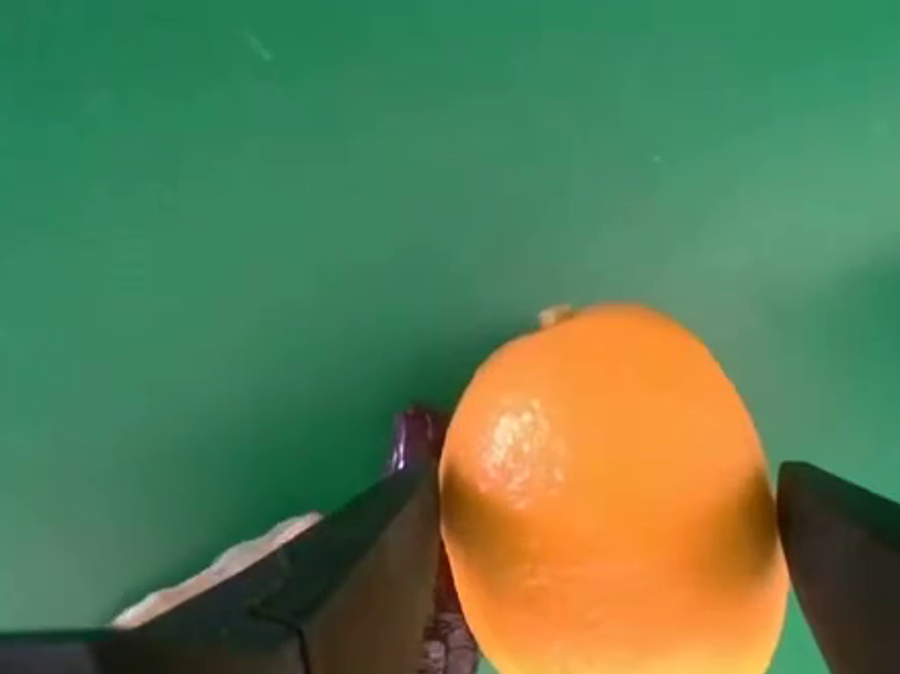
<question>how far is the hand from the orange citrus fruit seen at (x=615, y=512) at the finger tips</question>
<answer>Approximately 0.016m.</answer>
